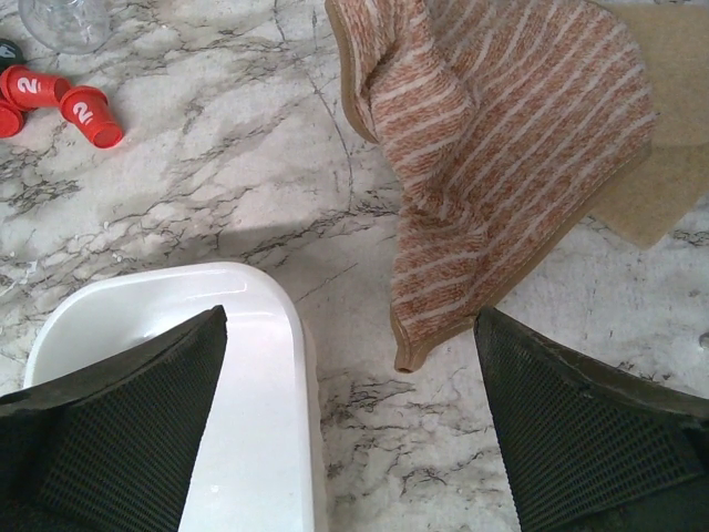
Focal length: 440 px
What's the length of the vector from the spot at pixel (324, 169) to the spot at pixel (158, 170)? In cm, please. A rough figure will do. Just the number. 14
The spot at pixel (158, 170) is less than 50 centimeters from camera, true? Yes
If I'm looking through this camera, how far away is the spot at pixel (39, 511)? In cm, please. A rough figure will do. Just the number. 6
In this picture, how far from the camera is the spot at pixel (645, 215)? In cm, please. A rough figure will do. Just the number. 25
